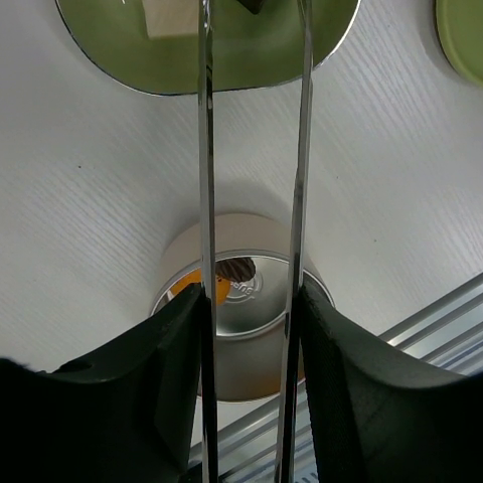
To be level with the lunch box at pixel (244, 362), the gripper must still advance 1.5 inches.
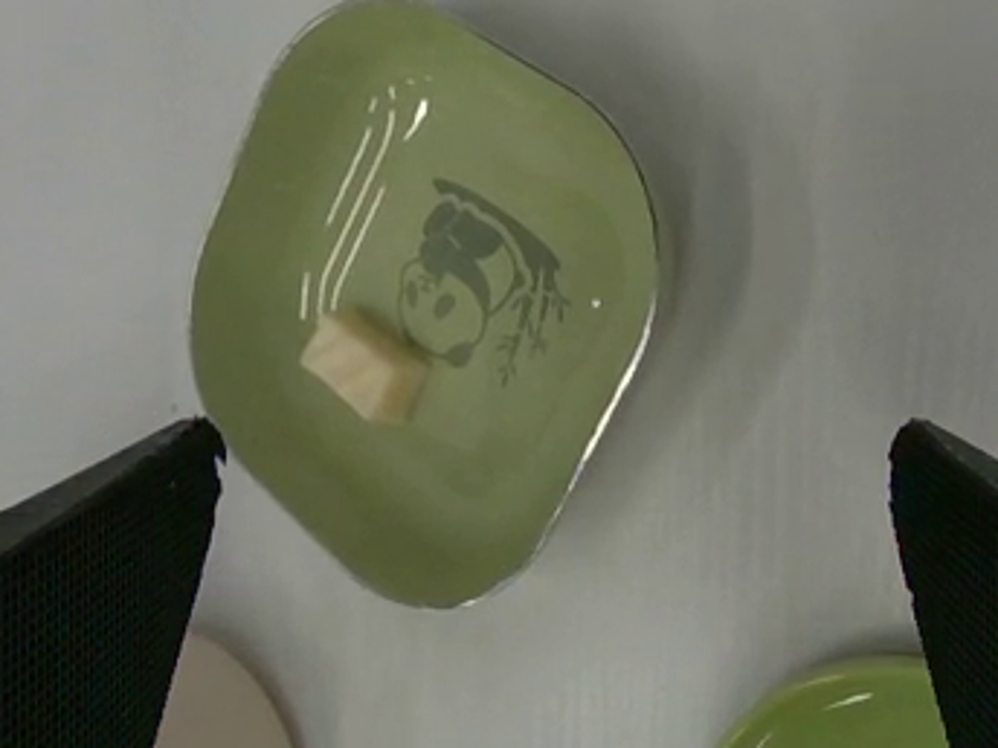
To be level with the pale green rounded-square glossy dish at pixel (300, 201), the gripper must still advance 6.1 inches.
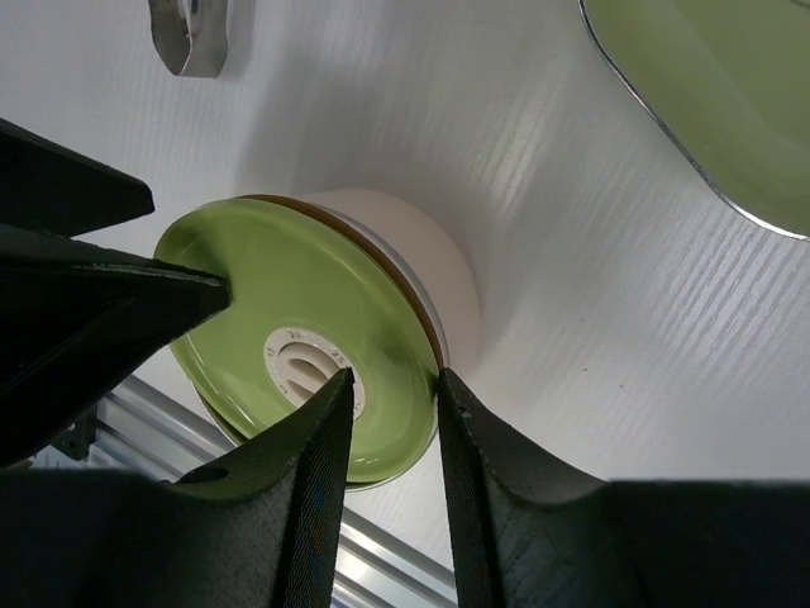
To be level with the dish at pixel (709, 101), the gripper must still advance 2.9 inches.
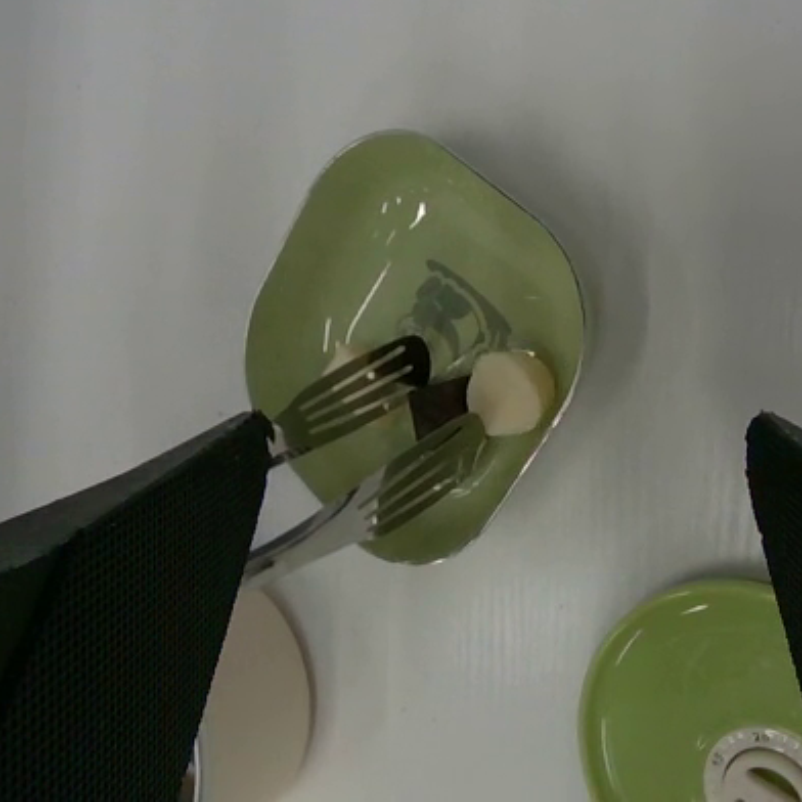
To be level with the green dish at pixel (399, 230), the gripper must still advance 6.4 inches.
